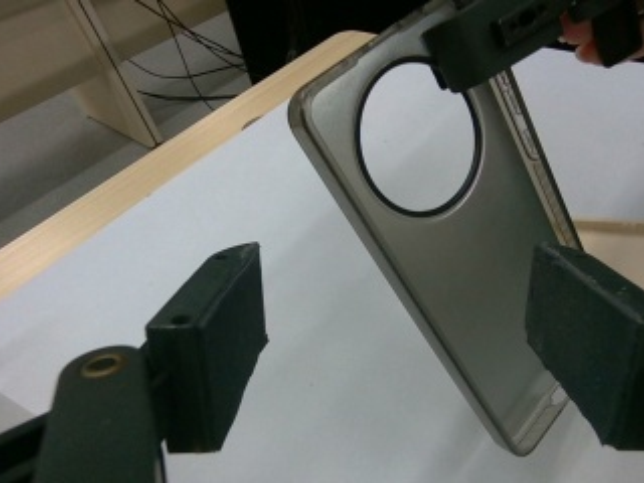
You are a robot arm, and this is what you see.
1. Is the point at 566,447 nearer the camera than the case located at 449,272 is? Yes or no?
no
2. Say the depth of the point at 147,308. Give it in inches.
It's about 12.5 inches away.
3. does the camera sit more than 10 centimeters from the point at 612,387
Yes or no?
no
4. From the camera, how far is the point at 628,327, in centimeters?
Looks like 5.9 centimeters.
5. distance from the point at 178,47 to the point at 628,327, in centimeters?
264.2 centimeters
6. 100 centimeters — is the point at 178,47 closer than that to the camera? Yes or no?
no
